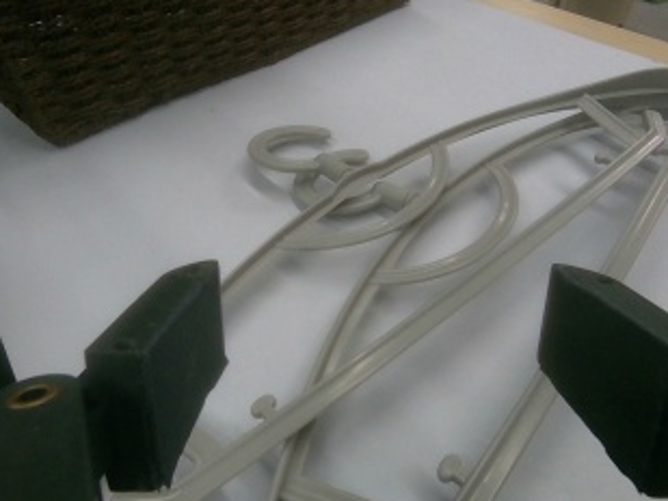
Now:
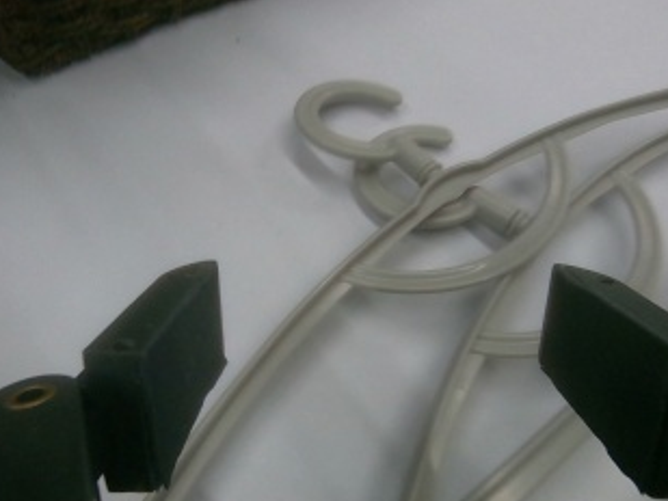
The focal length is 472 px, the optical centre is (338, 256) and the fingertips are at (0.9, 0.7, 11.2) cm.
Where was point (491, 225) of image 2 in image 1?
[393, 207]
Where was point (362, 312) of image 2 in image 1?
[294, 273]
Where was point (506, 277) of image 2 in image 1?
[395, 232]
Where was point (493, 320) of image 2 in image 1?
[389, 265]
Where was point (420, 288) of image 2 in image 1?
[331, 244]
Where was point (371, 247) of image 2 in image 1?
[298, 223]
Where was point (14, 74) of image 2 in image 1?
[47, 146]
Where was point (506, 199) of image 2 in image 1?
[403, 187]
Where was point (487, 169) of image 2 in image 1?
[387, 168]
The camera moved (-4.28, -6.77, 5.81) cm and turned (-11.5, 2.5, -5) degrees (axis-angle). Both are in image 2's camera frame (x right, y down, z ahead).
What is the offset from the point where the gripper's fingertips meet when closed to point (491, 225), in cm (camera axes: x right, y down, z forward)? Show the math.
Match in image 1: (393, 207)
Lens distortion: small
Corrected for the turn = (393, 207) rotated by (11.5, -2.5, 5) degrees = (382, 113)
Shift in y = 113 - 225 = -112 px
Pixels from centre = 113 - 256 = -143 px
Depth = (focal length × move down - pixels from centre × move ahead) / shift = (472 × (-6.77) - (-143) × 5.81) / (-112) = (-3195.44 - (-830.83)) / (-112) = -2364.61 / (-112) = 21.1 cm
Right of the camera = (x - centre x) × depth / focal length = (491 - 338) × 21.1 / 472 = 6.8 cm
Down from the camera = (y - centre y) × depth / focal length = (225 - 256) × 21.1 / 472 = -1.4 cm
From the fingertips = (right, down, depth) - fingertips = (6.8, -1.4, 21.1) - (0.9, 0.7, 11.2) = (5.9, -2.1, 9.9) cm
Is that point where the fingertips would close? no
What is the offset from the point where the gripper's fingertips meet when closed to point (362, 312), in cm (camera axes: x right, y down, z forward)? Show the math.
Match in image 1: (294, 273)
Lens distortion: small
Corrected for the turn = (294, 273) rotated by (11.5, -2.5, 5) degrees = (275, 173)
Shift in y = 173 - 312 = -139 px
Pixels from centre = 173 - 256 = -83 px
Depth = (focal length × move down - pixels from centre × move ahead) / shift = (472 × (-6.77) - (-83) × 5.81) / (-139) = (-3195.44 - (-482.23)) / (-139) = -2713.21 / (-139) = 19.5 cm
Right of the camera = (x - centre x) × depth / focal length = (362 - 338) × 19.5 / 472 = 1.0 cm
Down from the camera = (y - centre y) × depth / focal length = (312 - 256) × 19.5 / 472 = 2.3 cm
From the fingertips = (right, down, depth) - fingertips = (1.0, 2.3, 19.5) - (0.9, 0.7, 11.2) = (0.1, 1.6, 8.3) cm
Is that point where the fingertips would close? no
